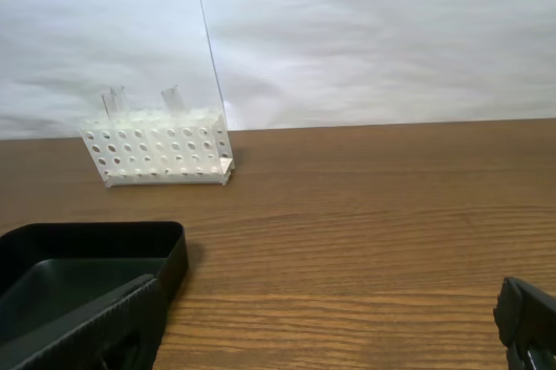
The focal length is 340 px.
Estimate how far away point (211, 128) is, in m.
0.440
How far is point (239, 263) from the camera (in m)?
0.345
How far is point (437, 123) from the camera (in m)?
0.619
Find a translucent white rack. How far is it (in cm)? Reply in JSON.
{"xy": [150, 146], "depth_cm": 45.5}
